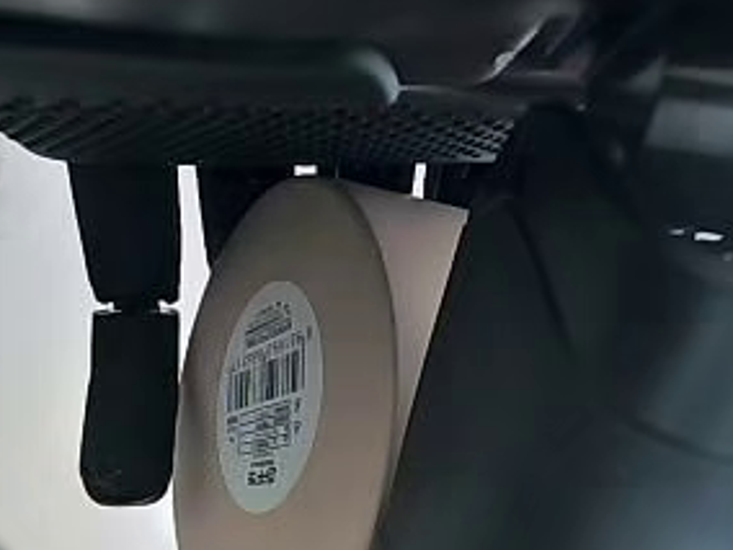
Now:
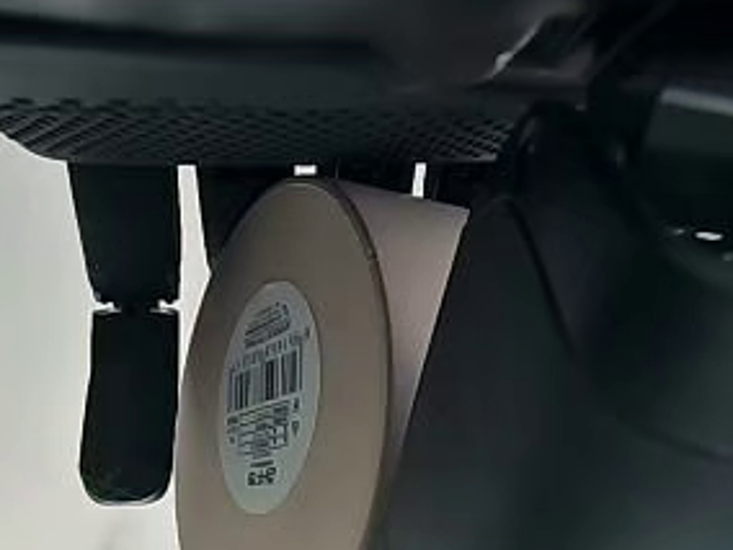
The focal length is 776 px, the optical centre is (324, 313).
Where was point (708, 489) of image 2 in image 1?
on the gripper
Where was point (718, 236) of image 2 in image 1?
on the gripper
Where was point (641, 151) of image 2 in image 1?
on the gripper
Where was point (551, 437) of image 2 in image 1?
on the gripper
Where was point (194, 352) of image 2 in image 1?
on the gripper
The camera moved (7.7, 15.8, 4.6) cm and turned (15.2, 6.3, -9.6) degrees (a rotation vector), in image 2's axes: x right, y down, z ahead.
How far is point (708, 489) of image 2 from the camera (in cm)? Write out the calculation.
Same point in image 1: it moves with the camera, so can't triangulate
Estimated depth ≈ 6.1 cm
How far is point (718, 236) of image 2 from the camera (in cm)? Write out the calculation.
Same point in image 1: it moves with the camera, so can't triangulate
Estimated depth ≈ 5.8 cm
